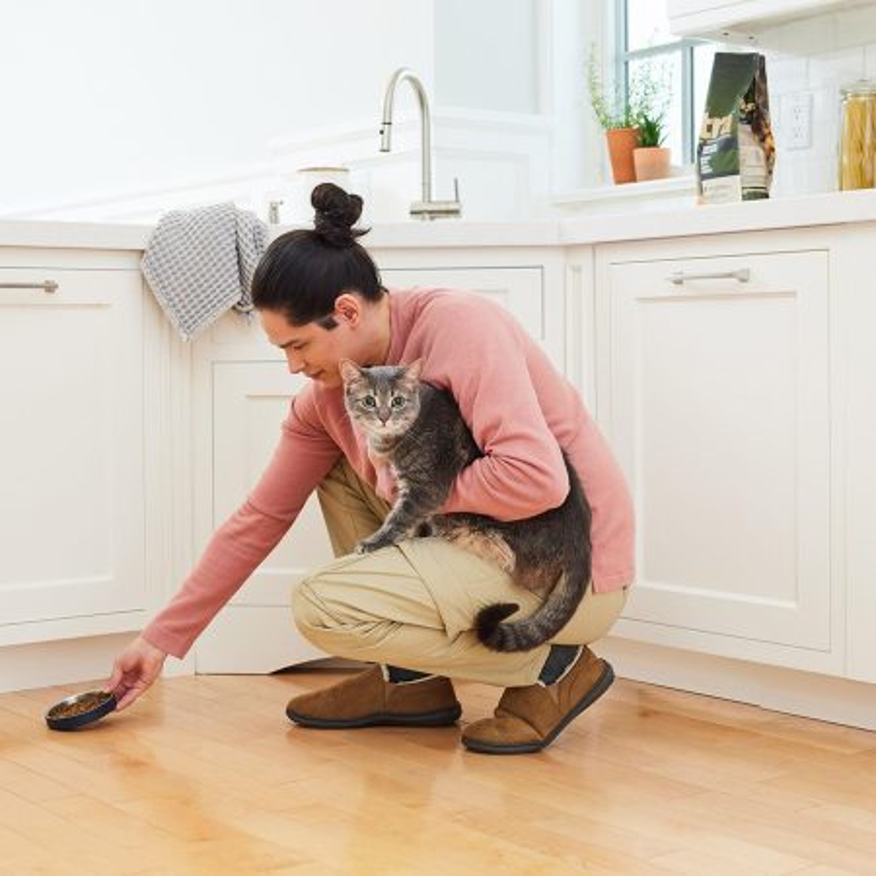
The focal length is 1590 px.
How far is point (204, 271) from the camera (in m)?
3.10
